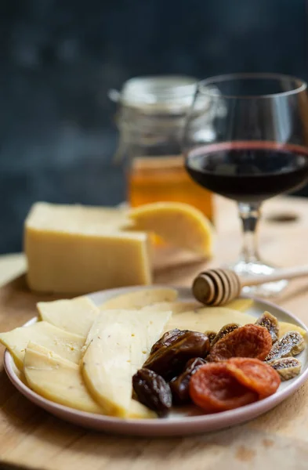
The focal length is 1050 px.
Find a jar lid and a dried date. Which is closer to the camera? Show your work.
Jar lid: at (158, 92), depth ≈ 95.7 cm
Dried date: at (178, 354), depth ≈ 62.0 cm
Compare the depths: 62.0 < 95.7
Closer: dried date
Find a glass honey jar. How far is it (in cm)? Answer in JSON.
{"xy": [158, 140], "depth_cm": 94.1}
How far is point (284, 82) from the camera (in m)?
0.823
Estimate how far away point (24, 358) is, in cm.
63.2
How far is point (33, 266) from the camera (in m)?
0.827
